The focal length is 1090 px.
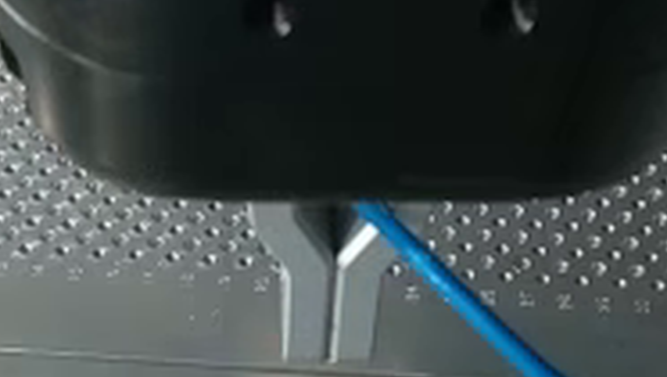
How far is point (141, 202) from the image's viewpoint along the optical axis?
24.08 inches

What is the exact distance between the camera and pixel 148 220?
1.968ft

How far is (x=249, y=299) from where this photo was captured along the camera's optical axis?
0.565 m

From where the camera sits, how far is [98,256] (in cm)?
58.0

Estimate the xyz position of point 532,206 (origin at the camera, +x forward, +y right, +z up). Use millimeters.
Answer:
(630, 112, -11)

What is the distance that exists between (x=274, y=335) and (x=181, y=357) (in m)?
0.049

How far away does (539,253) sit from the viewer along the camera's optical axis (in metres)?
0.605

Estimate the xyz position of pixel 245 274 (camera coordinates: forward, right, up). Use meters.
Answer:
(0.577, -0.047, -0.046)

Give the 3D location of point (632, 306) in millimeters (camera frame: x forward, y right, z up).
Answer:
(582, 156, -62)

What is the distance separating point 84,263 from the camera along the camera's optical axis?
0.573 m

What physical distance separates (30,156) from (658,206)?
1.186 ft

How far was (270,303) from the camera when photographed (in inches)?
22.23

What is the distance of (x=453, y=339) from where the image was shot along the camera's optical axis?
1.828 feet

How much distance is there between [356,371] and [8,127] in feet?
0.870

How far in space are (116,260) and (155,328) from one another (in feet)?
0.171

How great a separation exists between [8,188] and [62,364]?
0.130 metres

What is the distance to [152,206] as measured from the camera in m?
0.608
